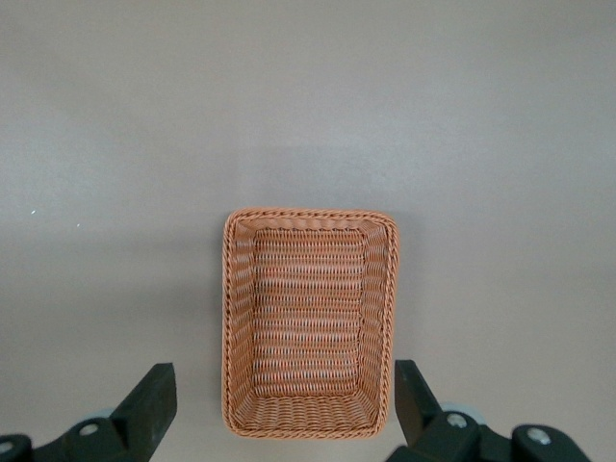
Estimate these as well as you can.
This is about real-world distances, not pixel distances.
pixel (498, 126) distance from pixel (147, 441) - 60.7 centimetres
depth of pixel (591, 277) - 59.4 centimetres
camera range to pixel (318, 252) - 58.1 centimetres
